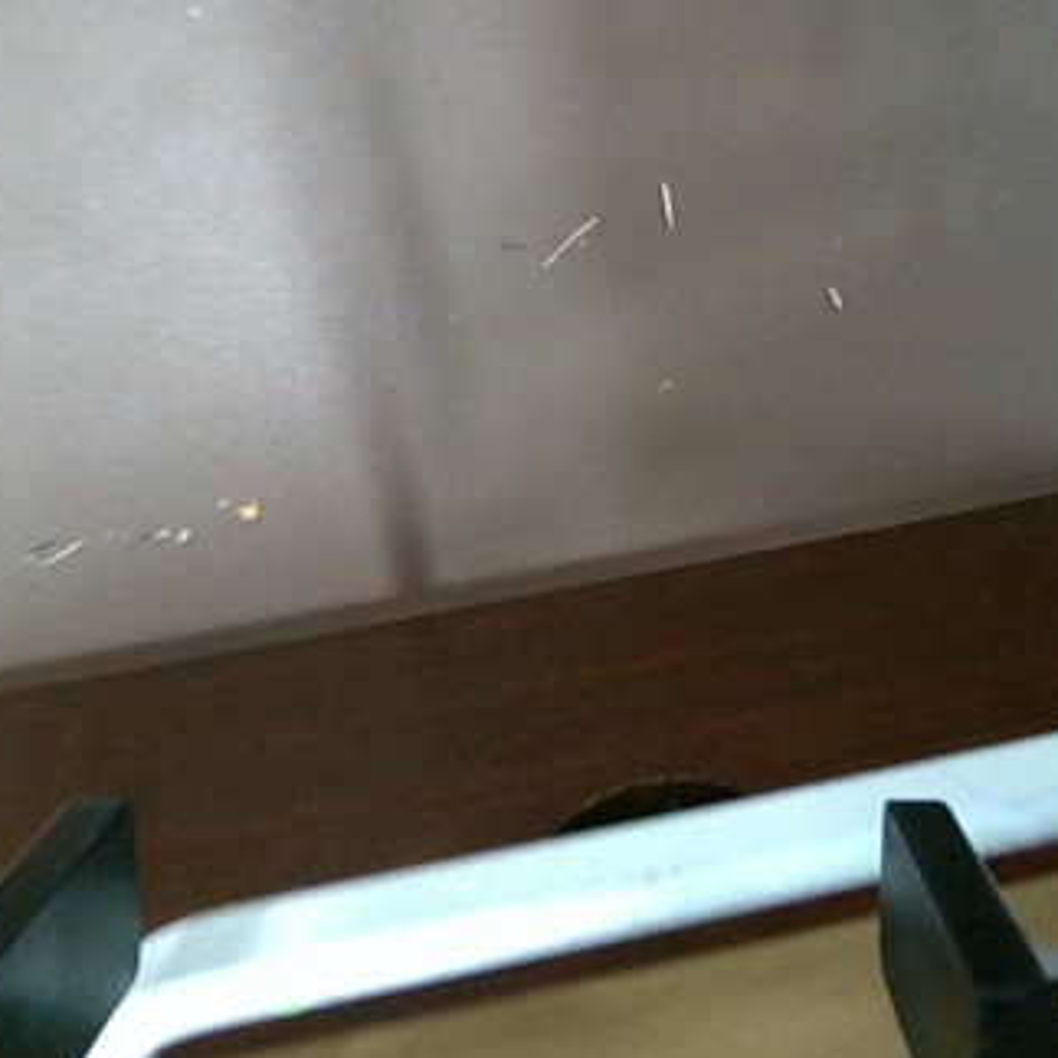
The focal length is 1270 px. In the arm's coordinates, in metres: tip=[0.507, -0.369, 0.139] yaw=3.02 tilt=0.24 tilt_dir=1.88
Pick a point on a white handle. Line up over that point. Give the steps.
White handle: at (388, 931)
Going straight down, the gripper lands at: (480, 425)
Offset right in the image ~ -0.017 m
Offset up in the image ~ -0.010 m
Image right, in the arm's axes = (cos(yaw), sin(yaw)) = (cos(3.02), sin(3.02)) = (-0.993, 0.121)
Image up, in the arm's axes = (-sin(yaw), cos(yaw)) = (-0.121, -0.993)
Move = offset right * image right + offset up * image up = -0.017 * (-0.993, 0.121) + (-0.010) * (-0.121, -0.993) = (0.018, 0.008) m
Target = tip + move = (0.507, -0.369) + (0.018, 0.008) = (0.525, -0.361) m
Distance to move = sqrt(0.018**2 + 0.008**2) = 0.01970 m
Lined up already (within 0.02 m)? 0.01970 < 0.02, so yes
